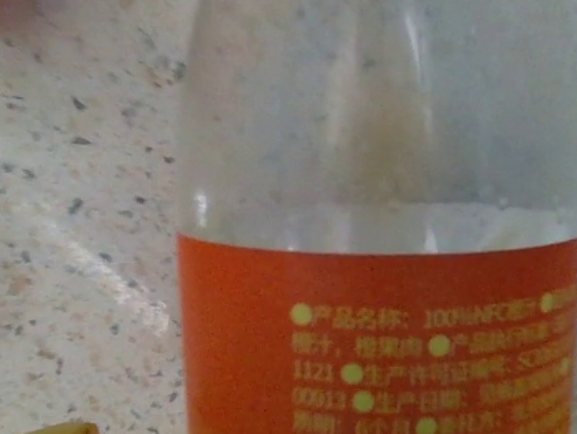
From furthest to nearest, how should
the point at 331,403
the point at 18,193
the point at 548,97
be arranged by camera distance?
the point at 18,193 → the point at 548,97 → the point at 331,403

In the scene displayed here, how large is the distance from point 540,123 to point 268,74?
54mm

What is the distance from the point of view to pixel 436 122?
0.342 ft

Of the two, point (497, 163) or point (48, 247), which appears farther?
point (48, 247)

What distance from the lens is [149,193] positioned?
117 millimetres

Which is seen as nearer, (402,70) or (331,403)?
(331,403)

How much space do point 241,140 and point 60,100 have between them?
0.129 feet

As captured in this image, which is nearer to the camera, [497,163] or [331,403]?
[331,403]

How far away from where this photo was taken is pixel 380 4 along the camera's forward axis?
0.336 ft

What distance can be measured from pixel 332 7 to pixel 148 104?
0.138 feet

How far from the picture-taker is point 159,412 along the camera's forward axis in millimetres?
126

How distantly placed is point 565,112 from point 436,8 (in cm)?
3.2

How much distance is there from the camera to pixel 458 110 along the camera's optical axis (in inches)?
4.06

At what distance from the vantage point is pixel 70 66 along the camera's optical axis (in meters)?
0.116

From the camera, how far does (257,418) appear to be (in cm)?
5.9

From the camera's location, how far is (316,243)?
0.107 meters

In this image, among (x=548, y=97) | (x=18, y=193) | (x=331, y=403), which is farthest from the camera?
(x=18, y=193)

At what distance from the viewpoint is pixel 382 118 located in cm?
10.6

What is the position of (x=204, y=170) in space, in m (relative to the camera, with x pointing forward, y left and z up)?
(0.114, 0.017, 0.010)

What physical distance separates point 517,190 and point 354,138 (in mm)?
34

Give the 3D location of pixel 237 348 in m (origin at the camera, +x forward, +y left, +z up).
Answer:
(0.060, 0.006, -0.015)

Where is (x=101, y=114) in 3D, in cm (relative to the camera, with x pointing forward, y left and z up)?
(11.6, 3.9, 2.1)

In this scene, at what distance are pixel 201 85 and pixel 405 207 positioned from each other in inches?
1.88
